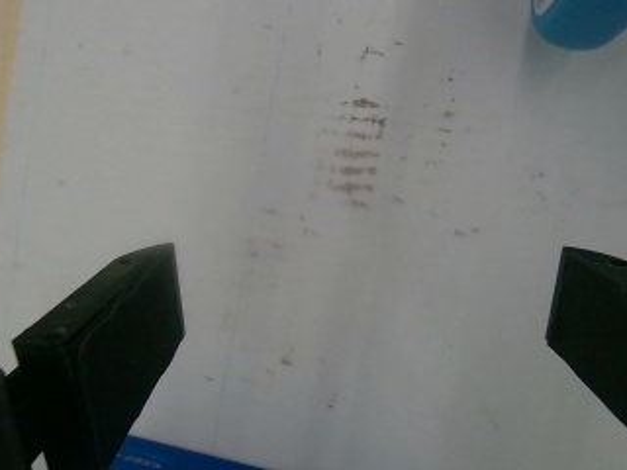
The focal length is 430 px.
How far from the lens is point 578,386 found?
0.262 meters

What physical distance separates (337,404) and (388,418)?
35mm

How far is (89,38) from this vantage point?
31.0 centimetres

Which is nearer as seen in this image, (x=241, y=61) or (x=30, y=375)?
(x=30, y=375)

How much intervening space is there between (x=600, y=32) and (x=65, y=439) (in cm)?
26.8

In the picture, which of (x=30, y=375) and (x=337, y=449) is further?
(x=337, y=449)

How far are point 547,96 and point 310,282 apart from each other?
0.191 meters

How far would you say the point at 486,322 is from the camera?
26.9 cm

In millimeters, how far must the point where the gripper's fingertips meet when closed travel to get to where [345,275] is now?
171

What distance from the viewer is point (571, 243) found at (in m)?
0.261

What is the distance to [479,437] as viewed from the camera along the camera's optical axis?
27.2 cm

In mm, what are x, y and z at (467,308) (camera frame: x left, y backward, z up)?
(-99, -271, -47)

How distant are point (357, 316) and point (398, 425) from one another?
0.078 meters

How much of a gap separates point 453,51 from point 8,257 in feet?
1.154

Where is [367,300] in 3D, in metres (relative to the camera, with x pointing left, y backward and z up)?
(-0.036, -0.281, -0.043)

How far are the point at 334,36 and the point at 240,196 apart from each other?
12.4 centimetres

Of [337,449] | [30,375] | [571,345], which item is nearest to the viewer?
[30,375]

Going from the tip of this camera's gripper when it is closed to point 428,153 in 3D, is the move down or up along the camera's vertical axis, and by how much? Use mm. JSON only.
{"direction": "up", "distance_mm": 60}

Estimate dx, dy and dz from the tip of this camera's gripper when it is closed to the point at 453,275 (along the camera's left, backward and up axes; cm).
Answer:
(-7.8, -15.9, -1.8)

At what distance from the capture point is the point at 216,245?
29.7cm

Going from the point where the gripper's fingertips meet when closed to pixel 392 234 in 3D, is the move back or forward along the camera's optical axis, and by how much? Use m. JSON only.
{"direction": "forward", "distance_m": 0.164}

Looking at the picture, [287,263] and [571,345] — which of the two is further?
[287,263]

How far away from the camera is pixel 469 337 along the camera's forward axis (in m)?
0.271

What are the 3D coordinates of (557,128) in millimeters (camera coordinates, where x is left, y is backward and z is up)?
(-152, -260, 66)

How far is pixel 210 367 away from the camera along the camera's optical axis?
0.299 metres

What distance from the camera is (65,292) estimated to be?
31.7 cm

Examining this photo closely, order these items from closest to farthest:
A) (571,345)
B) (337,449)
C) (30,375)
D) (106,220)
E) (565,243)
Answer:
(30,375) → (571,345) → (565,243) → (337,449) → (106,220)
